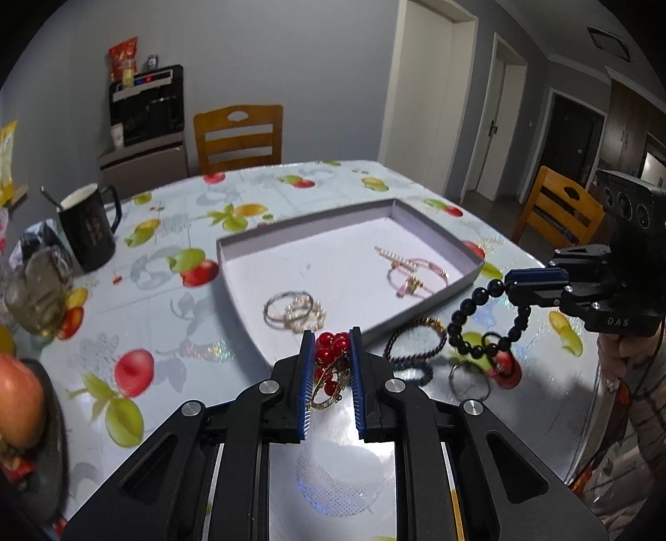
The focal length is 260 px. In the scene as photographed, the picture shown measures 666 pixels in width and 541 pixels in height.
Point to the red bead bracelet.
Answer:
[331, 354]

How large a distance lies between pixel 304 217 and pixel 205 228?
0.169 meters

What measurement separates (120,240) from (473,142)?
2.833 meters

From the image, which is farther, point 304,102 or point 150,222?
point 304,102

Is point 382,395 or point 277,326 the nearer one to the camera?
point 382,395

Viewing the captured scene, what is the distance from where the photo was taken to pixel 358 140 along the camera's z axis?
1.534m

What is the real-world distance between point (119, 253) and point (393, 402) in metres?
0.434

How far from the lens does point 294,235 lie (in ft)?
1.130

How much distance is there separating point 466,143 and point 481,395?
101.10 inches

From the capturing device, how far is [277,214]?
41.2cm

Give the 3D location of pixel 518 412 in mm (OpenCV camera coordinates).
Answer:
(182, 134, 176)

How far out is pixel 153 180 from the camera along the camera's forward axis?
31.39 inches

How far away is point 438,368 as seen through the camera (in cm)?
22.0

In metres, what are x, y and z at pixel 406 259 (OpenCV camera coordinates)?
(0.101, -0.022, 0.342)

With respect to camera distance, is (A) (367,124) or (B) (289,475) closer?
(B) (289,475)

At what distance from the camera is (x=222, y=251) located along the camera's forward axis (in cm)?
29.7

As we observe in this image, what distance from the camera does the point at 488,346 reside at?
0.674 feet

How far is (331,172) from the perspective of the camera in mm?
595
